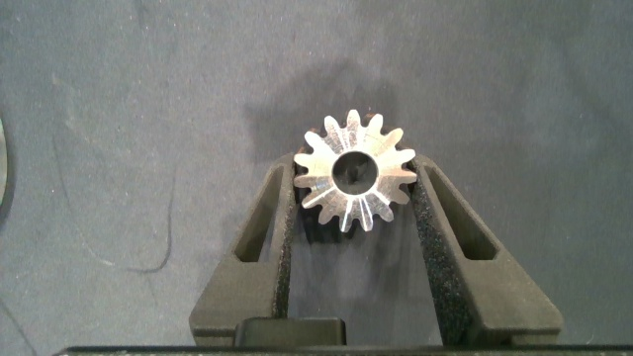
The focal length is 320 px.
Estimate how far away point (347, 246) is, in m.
0.141
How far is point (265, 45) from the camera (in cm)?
12.5
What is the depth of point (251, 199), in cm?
13.8
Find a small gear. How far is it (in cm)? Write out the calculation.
Position in the image: (354, 177)
Edges: (352, 110), (357, 218)
Apparent size = √((357 - 352)² + (218 - 110)²) = 108 px
True size ≈ 3.8 cm
Depth = focal length · true size / apparent size = 320 · 3.8 / 108 = 11.3 cm
